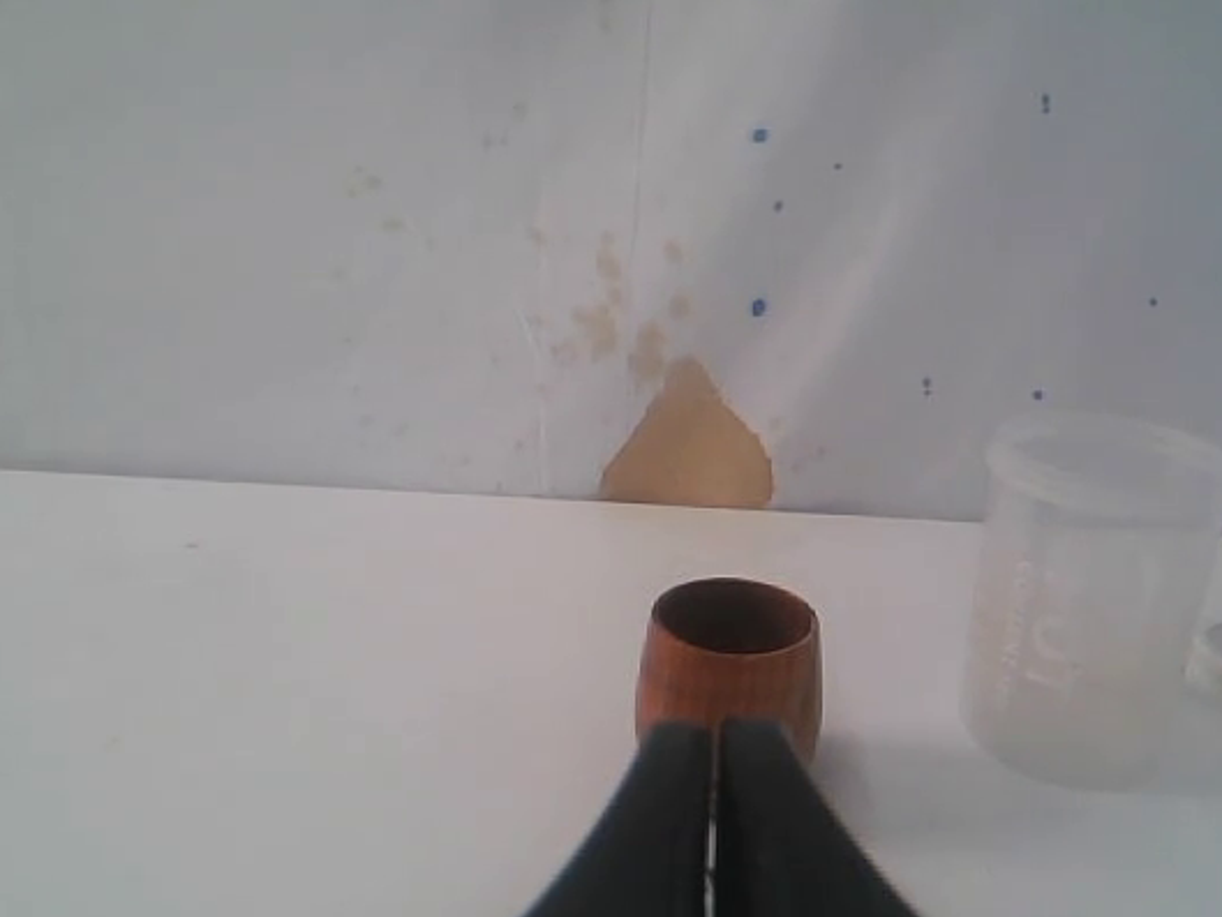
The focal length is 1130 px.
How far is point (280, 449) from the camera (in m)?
0.748
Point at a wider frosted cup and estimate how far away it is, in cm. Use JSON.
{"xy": [1098, 587], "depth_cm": 45.2}
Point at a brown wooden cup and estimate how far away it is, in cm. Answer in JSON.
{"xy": [733, 661], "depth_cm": 41.7}
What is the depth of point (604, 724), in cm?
50.8
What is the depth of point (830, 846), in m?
0.089
